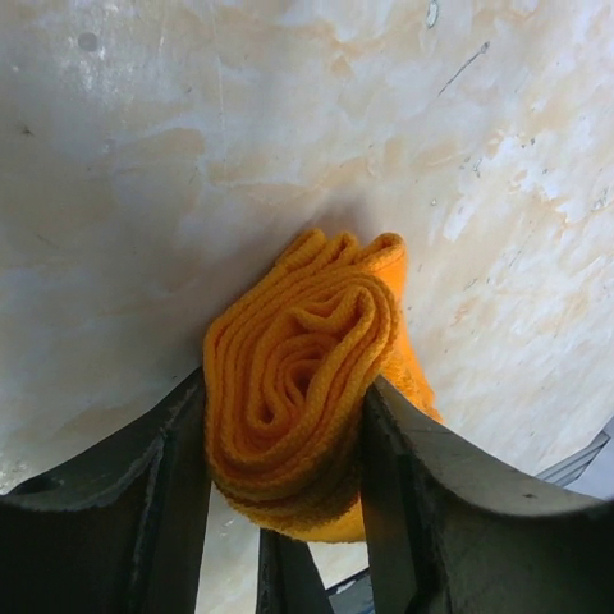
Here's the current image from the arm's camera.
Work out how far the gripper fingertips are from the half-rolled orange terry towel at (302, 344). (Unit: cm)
1.8
